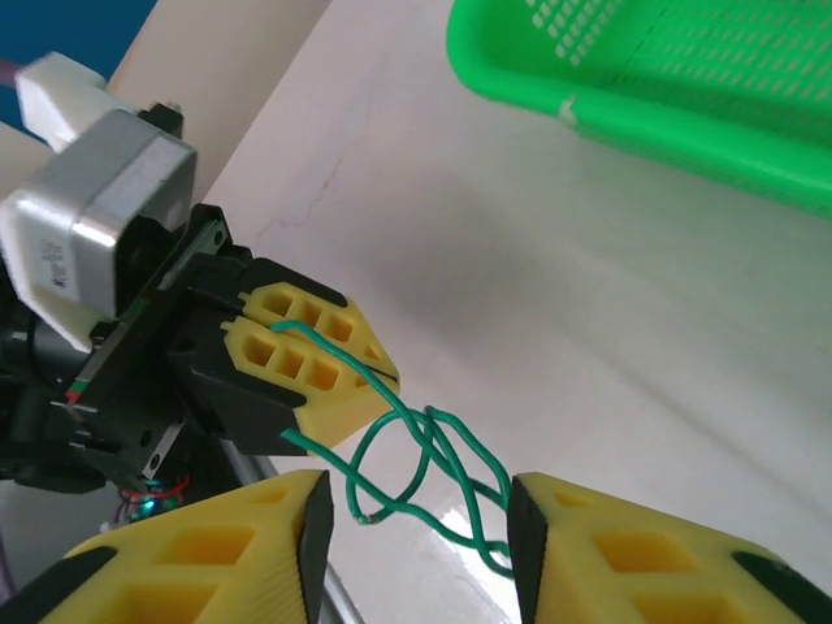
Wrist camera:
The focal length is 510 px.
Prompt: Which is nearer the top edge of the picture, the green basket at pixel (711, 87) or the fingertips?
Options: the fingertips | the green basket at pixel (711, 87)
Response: the green basket at pixel (711, 87)

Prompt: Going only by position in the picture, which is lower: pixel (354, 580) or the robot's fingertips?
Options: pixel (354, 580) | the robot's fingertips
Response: pixel (354, 580)

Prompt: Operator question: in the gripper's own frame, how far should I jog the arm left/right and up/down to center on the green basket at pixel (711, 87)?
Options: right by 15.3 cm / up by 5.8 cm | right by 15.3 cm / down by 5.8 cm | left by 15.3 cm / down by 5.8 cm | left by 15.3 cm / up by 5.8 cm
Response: right by 15.3 cm / up by 5.8 cm

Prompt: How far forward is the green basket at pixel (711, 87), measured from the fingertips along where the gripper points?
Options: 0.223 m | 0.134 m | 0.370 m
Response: 0.223 m

